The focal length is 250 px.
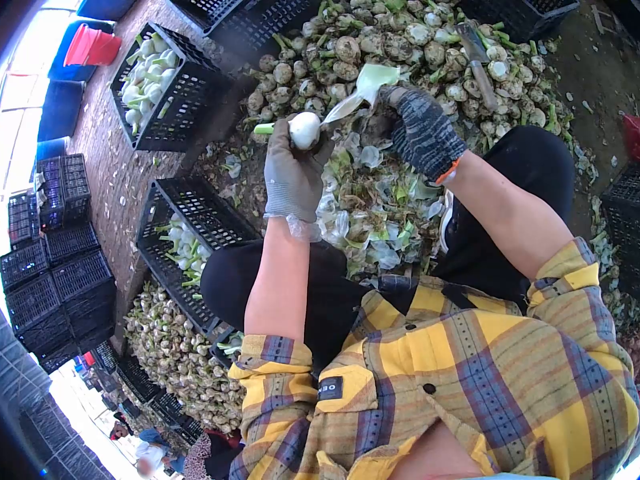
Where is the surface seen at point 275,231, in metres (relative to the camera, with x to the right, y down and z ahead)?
(-0.052, -0.009, 0.285)

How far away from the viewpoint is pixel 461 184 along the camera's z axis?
22.0 centimetres

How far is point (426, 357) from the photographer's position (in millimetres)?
211

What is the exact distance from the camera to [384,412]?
0.18 meters

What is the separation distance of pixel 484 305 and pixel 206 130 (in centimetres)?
90.3

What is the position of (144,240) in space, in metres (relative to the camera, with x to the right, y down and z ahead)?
(-0.655, 0.002, 0.744)

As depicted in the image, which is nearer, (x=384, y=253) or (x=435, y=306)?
(x=435, y=306)

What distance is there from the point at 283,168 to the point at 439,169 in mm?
168

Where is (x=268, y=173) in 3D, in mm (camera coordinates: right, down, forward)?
(-60, -76, 274)

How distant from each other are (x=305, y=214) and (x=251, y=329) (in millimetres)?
161

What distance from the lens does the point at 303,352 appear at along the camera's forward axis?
0.951 ft

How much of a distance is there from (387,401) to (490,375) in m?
0.10

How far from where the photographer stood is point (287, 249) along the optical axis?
11.19 inches

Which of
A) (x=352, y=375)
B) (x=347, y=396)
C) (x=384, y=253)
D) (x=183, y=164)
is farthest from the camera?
(x=183, y=164)

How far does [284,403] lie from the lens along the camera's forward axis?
213mm

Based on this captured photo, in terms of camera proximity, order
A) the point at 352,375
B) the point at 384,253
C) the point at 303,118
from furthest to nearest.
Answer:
1. the point at 384,253
2. the point at 303,118
3. the point at 352,375

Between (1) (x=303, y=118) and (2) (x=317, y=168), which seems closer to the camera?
(1) (x=303, y=118)

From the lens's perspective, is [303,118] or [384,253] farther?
[384,253]

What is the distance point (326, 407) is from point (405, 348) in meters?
0.11

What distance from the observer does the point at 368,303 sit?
392 millimetres

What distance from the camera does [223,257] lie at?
32.9cm

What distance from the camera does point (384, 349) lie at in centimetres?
25.2

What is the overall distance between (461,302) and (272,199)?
30.1 cm
